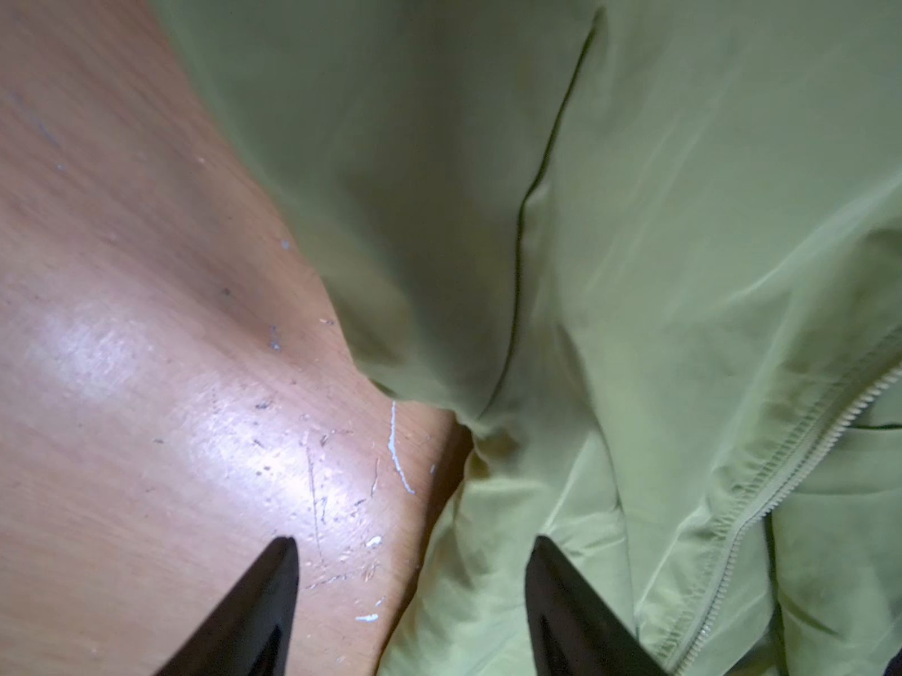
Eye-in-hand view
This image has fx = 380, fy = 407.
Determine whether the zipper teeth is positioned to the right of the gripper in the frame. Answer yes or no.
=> Yes
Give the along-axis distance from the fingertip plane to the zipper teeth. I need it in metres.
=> 0.082
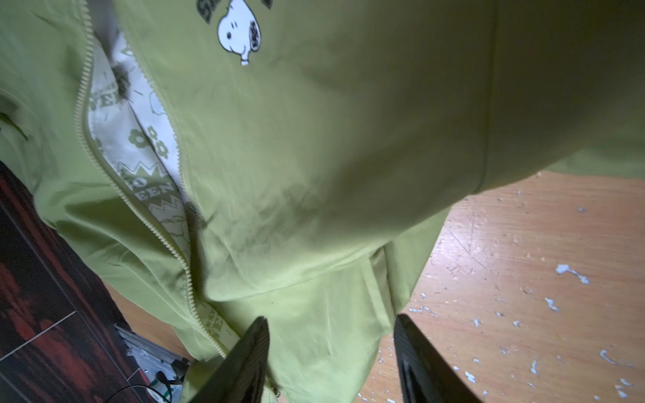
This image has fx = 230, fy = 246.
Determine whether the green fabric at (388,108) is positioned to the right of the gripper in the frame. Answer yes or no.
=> Yes
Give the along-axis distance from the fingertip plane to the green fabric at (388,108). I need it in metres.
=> 0.054
